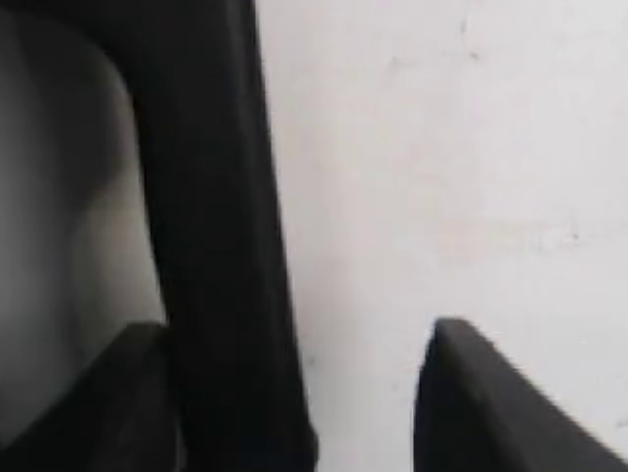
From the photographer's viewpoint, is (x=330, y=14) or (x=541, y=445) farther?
(x=330, y=14)

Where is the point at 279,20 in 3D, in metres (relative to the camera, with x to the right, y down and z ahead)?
(-0.005, -0.029, 0.129)

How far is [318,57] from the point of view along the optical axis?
131 millimetres

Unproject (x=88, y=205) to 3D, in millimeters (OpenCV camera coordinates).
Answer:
(-31, -4, 130)

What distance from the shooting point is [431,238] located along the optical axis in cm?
14.1

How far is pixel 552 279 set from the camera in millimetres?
145

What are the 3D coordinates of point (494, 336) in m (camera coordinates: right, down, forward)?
(0.027, 0.015, 0.147)

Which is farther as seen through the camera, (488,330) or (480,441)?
(488,330)

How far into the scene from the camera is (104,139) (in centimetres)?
12.7

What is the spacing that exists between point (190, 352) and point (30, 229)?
1.67 inches

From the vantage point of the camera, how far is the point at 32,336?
0.133m

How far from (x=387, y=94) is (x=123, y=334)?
49 mm

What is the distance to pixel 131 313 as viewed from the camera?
136mm

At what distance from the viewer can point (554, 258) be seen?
0.144 meters

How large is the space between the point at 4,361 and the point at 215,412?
44 millimetres

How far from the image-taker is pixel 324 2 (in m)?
0.129

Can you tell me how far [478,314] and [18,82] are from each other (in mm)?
74

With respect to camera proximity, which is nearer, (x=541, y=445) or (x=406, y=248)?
(x=541, y=445)

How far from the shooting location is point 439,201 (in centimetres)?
14.0

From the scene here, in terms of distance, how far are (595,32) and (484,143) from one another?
0.071 feet

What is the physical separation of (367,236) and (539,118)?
30 mm
